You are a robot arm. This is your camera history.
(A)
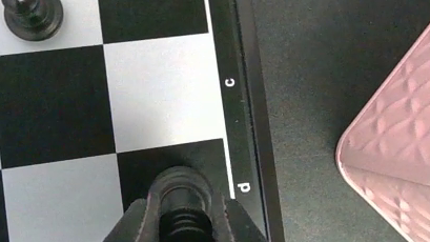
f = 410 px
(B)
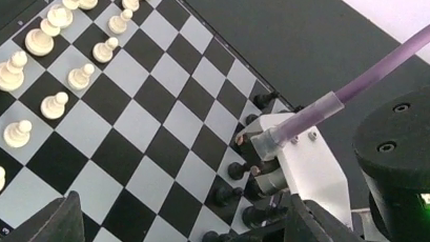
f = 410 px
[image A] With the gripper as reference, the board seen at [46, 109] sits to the left.
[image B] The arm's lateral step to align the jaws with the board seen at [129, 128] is 45mm left.
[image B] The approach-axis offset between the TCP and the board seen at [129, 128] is 194mm.
